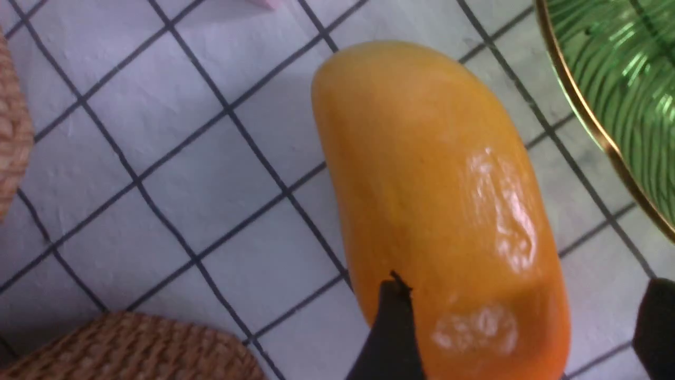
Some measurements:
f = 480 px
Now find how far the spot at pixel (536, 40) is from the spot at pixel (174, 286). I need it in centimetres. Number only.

17.7

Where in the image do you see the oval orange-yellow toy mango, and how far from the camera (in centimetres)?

(437, 200), 12.6 cm

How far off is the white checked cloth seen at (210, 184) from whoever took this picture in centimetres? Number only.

20.1

